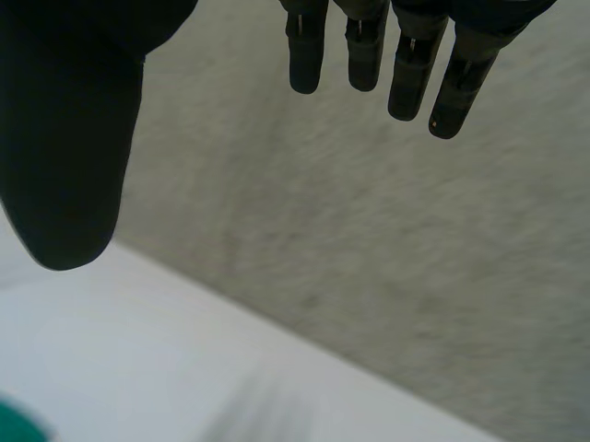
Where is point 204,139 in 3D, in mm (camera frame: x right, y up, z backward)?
(-164, 147, -682)

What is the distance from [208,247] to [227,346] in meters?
0.210

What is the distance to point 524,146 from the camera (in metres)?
0.568

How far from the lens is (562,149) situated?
0.557m

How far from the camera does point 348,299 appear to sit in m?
0.649

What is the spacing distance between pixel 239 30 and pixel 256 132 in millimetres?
184

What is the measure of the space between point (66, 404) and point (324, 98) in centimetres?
55.6

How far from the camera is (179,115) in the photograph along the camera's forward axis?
68.8 cm

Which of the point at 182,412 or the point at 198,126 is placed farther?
the point at 198,126

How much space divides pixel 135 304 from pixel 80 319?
9.1 centimetres

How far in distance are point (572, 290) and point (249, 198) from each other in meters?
0.555

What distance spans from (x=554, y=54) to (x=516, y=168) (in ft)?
0.575

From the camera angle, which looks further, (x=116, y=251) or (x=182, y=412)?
(x=116, y=251)

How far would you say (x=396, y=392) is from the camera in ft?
2.058

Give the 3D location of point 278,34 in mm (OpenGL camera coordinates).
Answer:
(-23, 322, -634)

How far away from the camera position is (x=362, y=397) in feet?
1.893

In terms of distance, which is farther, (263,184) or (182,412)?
(263,184)

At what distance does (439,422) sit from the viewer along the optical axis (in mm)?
593

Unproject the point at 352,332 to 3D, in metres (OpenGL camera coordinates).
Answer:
(0.109, -0.207, -0.653)

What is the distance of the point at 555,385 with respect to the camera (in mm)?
589

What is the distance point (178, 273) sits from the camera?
71.6 cm
